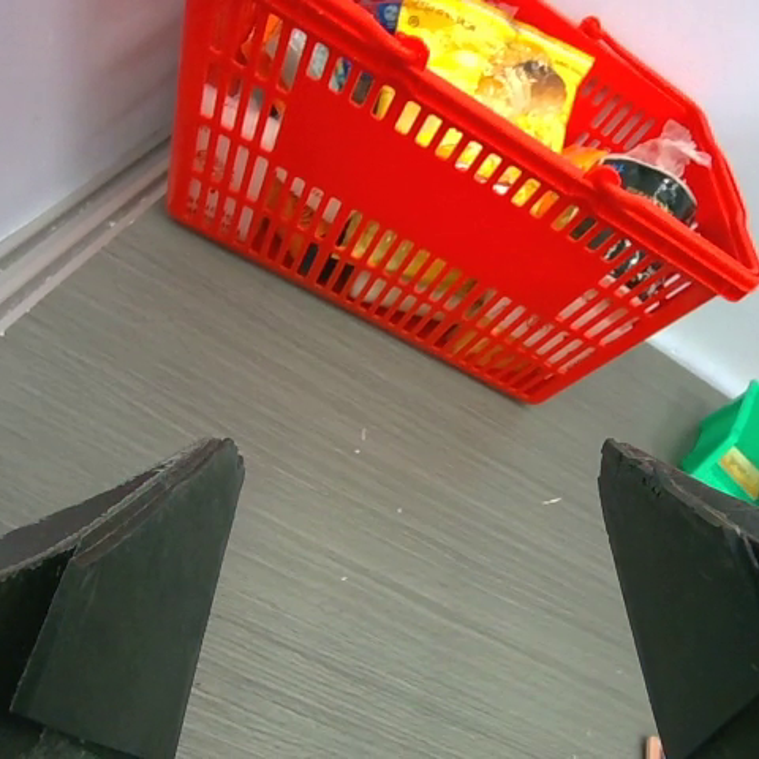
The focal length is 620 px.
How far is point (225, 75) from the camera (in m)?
0.40
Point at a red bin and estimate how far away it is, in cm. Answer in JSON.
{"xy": [305, 169], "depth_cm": 44.4}
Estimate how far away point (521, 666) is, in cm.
44.3
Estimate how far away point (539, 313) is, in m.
0.51
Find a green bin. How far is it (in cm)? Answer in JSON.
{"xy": [755, 454], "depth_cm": 75.2}
